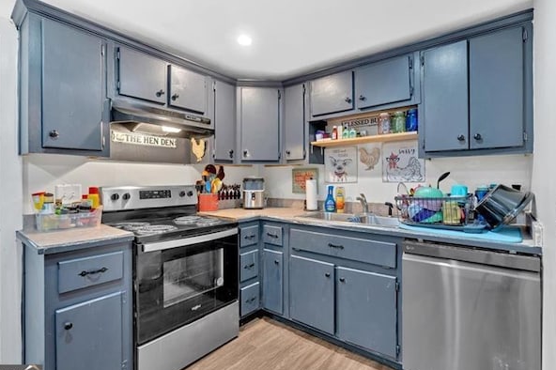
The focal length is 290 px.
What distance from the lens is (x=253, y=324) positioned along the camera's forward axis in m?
2.56

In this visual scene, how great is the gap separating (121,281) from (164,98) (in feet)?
4.60

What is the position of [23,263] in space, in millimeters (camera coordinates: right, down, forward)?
(-1607, 494, 1878)

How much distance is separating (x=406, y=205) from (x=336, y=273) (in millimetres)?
698

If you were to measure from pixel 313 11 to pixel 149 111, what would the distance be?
1.27 metres

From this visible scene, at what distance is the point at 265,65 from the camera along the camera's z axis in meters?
2.65

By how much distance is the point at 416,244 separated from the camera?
1.76 meters

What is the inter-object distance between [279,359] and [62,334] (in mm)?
1314

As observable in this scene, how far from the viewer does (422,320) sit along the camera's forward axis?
1730 mm

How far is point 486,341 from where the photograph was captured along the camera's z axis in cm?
152

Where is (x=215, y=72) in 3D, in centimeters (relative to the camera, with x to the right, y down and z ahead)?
(-58, -105, 272)

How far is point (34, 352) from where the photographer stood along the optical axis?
1.62m

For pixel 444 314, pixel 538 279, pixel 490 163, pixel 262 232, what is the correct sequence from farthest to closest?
pixel 262 232
pixel 490 163
pixel 444 314
pixel 538 279

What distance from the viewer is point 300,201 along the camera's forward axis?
124 inches

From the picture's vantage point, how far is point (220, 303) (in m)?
2.23

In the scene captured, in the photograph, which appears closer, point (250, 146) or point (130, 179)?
point (130, 179)

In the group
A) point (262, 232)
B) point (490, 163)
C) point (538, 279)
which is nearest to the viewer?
point (538, 279)

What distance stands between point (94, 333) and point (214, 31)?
199 centimetres

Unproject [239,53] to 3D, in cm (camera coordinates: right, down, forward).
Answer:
(-31, -107, 239)

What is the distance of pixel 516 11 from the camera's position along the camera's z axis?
1745 mm

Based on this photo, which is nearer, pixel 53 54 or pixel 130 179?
pixel 53 54

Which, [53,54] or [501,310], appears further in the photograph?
[53,54]

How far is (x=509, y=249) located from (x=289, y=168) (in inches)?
84.3
